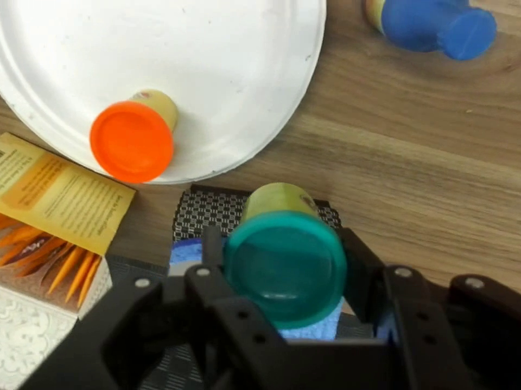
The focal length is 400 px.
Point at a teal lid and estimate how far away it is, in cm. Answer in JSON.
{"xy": [284, 258], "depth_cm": 15.8}
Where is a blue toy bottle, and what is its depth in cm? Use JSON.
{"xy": [446, 26], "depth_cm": 13.9}
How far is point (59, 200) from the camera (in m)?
0.277
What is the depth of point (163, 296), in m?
0.119
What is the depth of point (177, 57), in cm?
26.1
